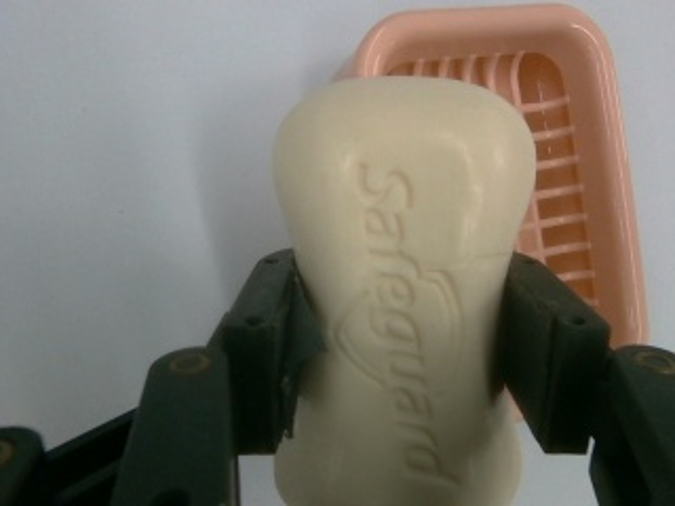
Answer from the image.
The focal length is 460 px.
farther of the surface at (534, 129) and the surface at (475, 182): the surface at (534, 129)
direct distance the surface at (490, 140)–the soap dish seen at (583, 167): 4 in
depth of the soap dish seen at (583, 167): 6 in
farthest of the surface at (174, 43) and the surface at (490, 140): the surface at (174, 43)
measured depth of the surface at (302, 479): 4 in
